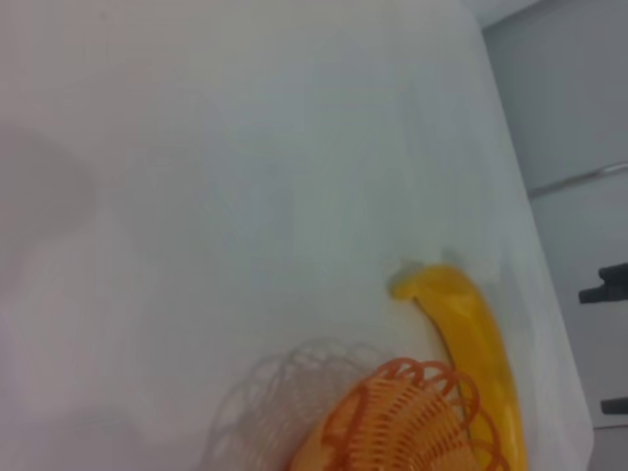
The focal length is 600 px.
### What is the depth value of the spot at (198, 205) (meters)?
0.245 meters

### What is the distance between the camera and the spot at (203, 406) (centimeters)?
21.9 centimeters

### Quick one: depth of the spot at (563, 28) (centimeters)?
73.2 centimeters

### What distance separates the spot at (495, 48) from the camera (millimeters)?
778 millimeters

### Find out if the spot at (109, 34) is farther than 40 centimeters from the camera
nope

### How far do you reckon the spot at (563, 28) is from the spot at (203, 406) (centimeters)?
69.6 centimeters

